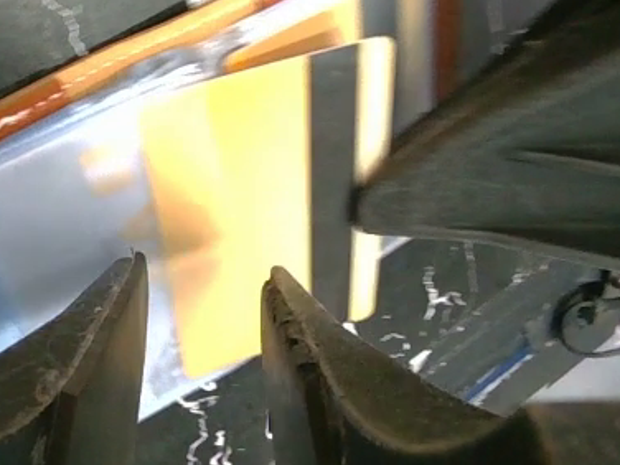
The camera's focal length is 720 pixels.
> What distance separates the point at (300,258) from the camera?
~18.2 centimeters
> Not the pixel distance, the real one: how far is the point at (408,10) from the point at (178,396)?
~11.4 centimeters
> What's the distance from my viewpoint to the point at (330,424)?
~7.0 centimeters
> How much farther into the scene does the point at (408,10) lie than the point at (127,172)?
~2.8 centimeters
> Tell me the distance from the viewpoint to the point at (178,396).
~19.1 centimeters
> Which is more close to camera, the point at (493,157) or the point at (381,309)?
The point at (493,157)
